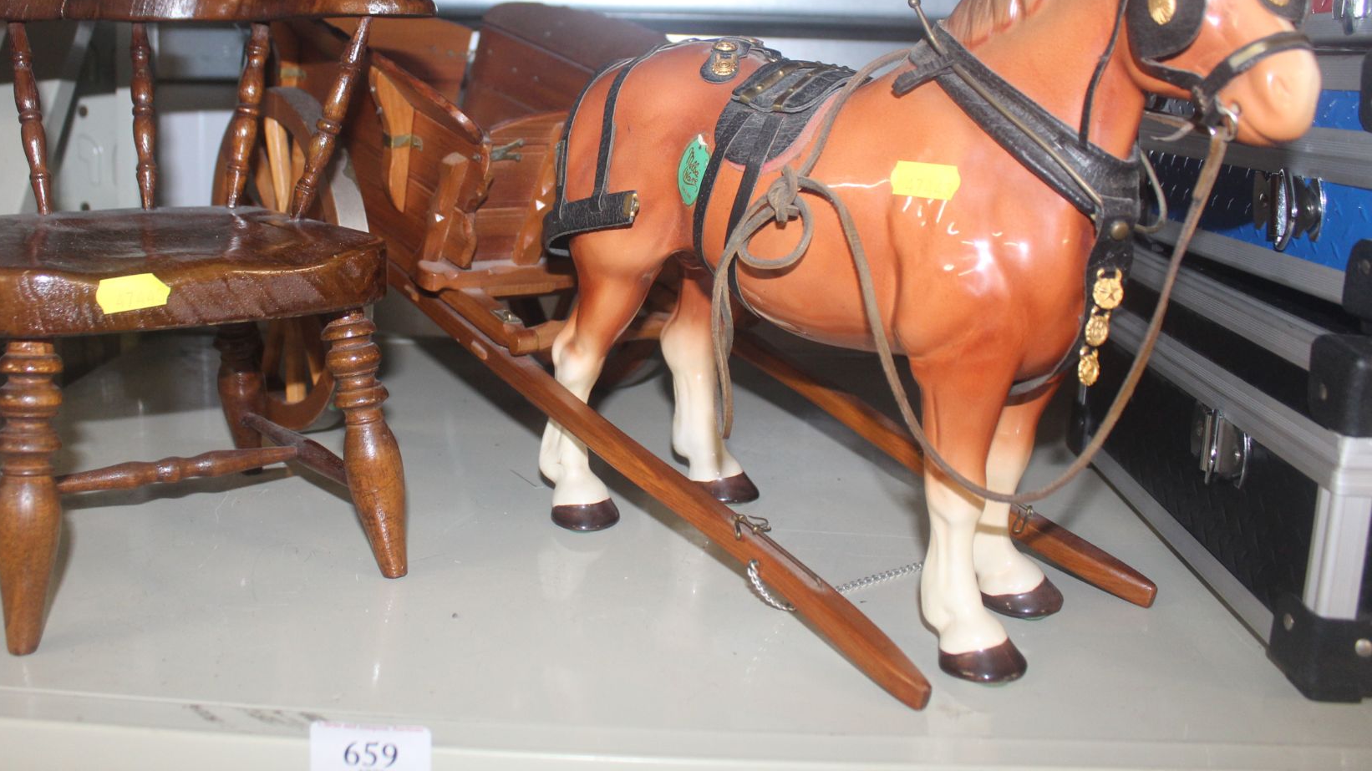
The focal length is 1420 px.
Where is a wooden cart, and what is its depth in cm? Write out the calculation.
Pixel: (495, 266)
Opposite edges: (276, 29), (1150, 600)
Apparent size = √((1150 − 276)² + (600 − 29)²) = 1044 px
Real size ≈ 46.0 cm
Distance = focal length × real size ÷ apparent size = 1420 × 46.0 ÷ 1044 = 62.6 cm
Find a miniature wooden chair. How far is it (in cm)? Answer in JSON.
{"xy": [132, 242], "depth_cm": 51.8}
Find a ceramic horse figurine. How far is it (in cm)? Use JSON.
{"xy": [932, 207], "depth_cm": 46.2}
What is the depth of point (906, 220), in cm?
46.6
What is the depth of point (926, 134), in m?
0.468
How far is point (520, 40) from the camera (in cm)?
73.1
